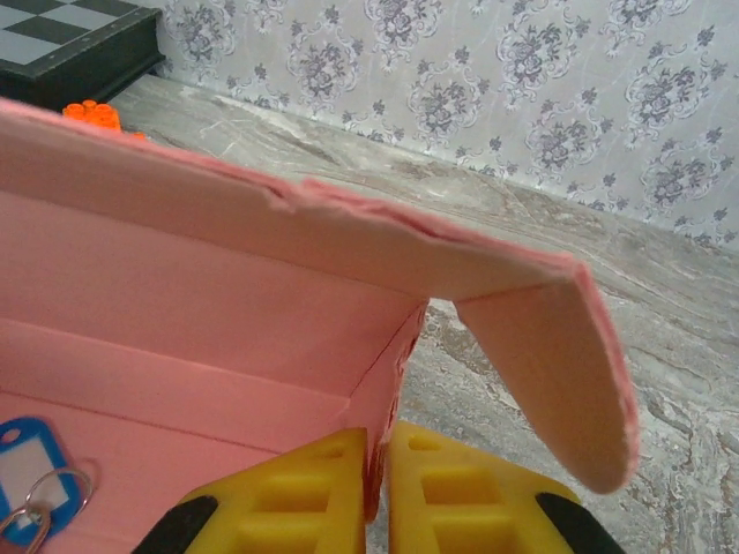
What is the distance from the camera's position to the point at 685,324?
31.7 cm

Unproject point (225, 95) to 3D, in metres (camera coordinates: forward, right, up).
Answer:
(0.441, -0.143, 0.179)

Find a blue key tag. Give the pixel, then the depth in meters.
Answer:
[29, 457], 0.157 meters

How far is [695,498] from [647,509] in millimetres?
32

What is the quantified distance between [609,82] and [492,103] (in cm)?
9.6

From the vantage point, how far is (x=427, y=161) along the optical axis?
1.320 feet

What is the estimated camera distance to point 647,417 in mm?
247

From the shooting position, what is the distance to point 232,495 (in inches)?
2.57

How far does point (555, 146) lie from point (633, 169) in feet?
0.25

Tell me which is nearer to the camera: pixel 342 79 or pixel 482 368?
pixel 482 368

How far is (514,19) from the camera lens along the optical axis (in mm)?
360

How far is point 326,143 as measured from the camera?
15.06 inches

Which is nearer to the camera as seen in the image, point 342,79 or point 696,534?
point 696,534

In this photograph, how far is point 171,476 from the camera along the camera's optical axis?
16.2cm

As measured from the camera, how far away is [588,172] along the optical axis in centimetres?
43.1

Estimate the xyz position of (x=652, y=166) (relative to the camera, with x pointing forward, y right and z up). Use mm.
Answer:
(417, 263, 103)

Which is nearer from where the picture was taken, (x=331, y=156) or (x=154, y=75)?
(x=331, y=156)

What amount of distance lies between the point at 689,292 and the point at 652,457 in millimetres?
178
